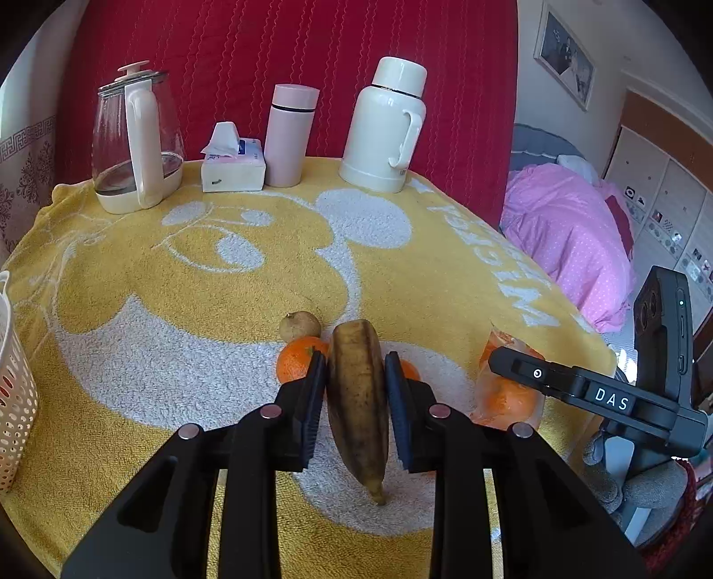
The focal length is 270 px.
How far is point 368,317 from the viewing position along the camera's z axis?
0.758 ft

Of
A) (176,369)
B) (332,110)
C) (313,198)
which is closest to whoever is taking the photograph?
(176,369)

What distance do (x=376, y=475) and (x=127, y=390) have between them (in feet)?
0.54

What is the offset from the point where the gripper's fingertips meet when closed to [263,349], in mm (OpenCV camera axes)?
(-64, 6, 55)

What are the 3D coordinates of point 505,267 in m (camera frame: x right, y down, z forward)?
(0.220, -0.035, 0.354)

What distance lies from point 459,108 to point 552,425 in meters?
1.05

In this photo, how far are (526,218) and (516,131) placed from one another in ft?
1.91

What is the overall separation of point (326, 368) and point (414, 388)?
45mm

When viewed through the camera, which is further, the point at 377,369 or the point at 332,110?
the point at 332,110

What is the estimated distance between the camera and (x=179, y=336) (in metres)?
0.17

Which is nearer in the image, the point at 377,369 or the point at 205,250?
the point at 377,369

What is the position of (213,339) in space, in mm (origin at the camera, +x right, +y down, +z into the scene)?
(-102, 34, 179)

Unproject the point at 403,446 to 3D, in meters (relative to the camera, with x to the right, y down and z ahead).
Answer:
(0.015, 0.047, 0.073)

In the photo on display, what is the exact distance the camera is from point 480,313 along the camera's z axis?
0.27 m

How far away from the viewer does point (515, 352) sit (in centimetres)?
14.9

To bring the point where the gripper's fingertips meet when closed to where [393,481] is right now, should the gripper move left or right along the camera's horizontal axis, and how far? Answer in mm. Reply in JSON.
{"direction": "right", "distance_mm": 24}

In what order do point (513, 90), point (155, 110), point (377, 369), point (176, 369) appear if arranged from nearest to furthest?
point (377, 369) < point (176, 369) < point (155, 110) < point (513, 90)

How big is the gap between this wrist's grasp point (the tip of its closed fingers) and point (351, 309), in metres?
0.11

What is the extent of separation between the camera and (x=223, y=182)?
0.33 m

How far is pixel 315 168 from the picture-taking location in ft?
1.53

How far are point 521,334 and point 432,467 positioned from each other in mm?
248

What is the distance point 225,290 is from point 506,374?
22.2 centimetres

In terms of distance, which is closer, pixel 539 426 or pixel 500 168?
pixel 539 426

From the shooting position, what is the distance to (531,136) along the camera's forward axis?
123.2 cm

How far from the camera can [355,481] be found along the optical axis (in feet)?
0.43

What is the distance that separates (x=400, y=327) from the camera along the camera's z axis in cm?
23.0

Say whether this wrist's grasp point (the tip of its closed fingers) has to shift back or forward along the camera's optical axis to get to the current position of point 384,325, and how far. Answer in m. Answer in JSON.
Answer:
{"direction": "forward", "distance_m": 0.097}
